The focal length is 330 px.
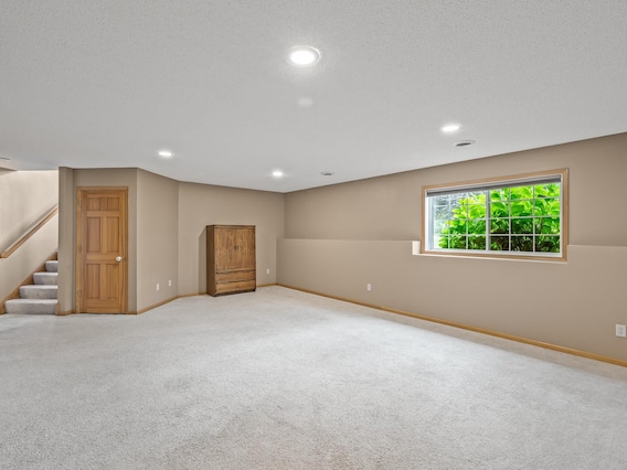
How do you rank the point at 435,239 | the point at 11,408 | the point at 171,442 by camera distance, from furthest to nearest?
the point at 435,239 → the point at 11,408 → the point at 171,442

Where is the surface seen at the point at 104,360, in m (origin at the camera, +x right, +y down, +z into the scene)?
(-2.01, 1.20, 3.18)

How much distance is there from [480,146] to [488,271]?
1533 millimetres

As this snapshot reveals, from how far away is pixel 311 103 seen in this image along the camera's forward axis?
254 centimetres

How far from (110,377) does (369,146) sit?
3378mm

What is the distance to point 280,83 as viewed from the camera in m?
2.20

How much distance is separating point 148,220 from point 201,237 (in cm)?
136

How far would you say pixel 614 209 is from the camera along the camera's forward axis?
328cm

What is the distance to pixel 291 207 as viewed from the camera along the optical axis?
7.73 m

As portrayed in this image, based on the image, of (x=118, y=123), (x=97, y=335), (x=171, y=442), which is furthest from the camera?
(x=97, y=335)

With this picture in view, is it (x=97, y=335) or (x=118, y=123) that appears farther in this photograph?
(x=97, y=335)

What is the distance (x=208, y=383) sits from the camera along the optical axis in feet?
8.84

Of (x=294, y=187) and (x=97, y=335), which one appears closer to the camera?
(x=97, y=335)

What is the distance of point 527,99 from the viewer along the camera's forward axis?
2448mm

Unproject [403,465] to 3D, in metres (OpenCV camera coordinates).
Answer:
(0.48, 1.21, 1.75)

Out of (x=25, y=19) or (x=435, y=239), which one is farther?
(x=435, y=239)

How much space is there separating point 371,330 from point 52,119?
398cm

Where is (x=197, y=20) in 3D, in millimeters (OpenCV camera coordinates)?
(-546, -1008, 1553)

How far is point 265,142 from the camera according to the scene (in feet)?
12.0

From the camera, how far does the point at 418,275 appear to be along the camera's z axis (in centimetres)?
487

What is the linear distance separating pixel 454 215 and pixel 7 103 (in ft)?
16.3

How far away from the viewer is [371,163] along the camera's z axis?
15.4 feet

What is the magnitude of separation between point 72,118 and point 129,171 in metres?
2.31
